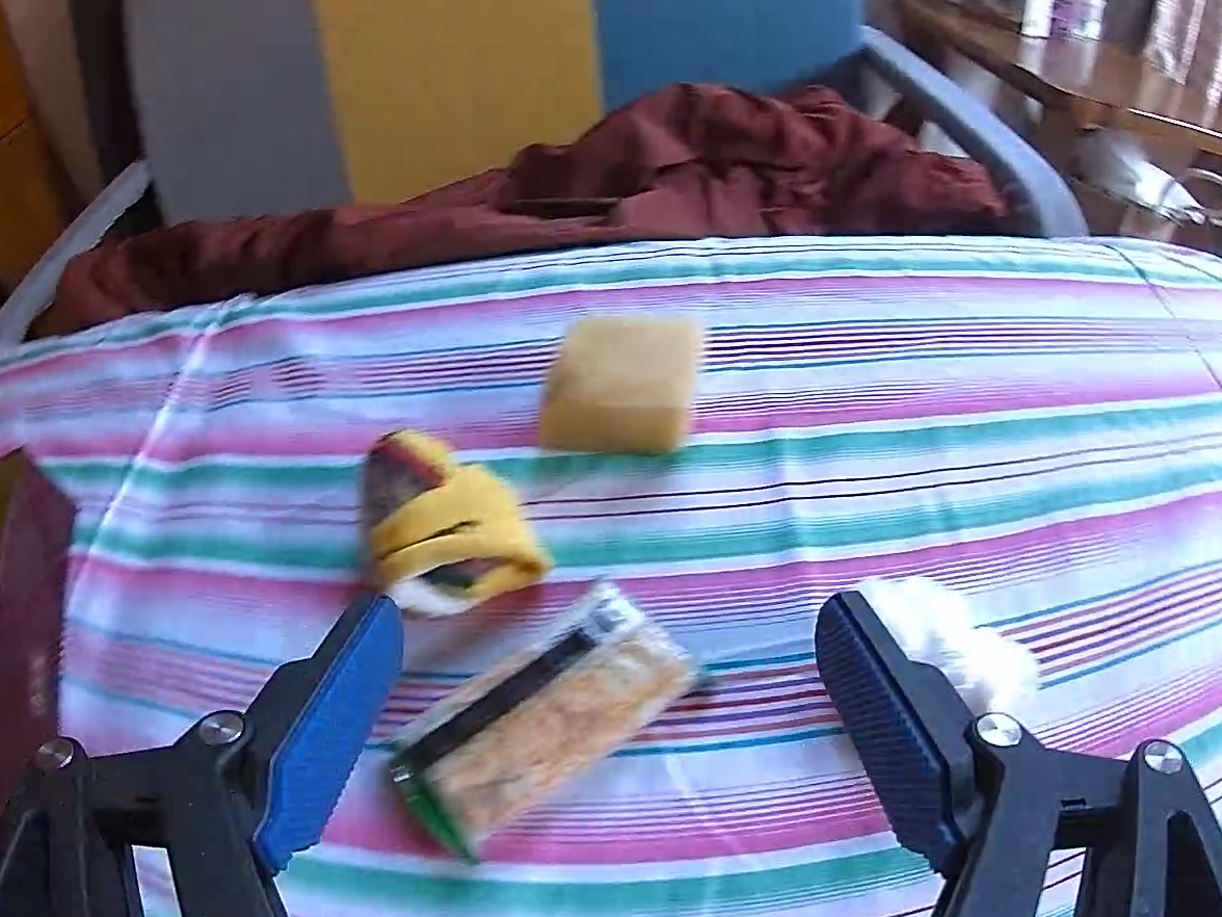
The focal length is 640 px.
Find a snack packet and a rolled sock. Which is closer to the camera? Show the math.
Snack packet: at (543, 718), depth ~ 18.7 cm
Rolled sock: at (450, 528), depth ~ 21.8 cm
Comparison: 18.7 < 21.8
Answer: snack packet
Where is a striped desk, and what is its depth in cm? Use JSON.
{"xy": [1037, 444], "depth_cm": 26.0}
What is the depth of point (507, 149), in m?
0.810
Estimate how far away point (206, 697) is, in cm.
20.7
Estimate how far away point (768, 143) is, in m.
0.508
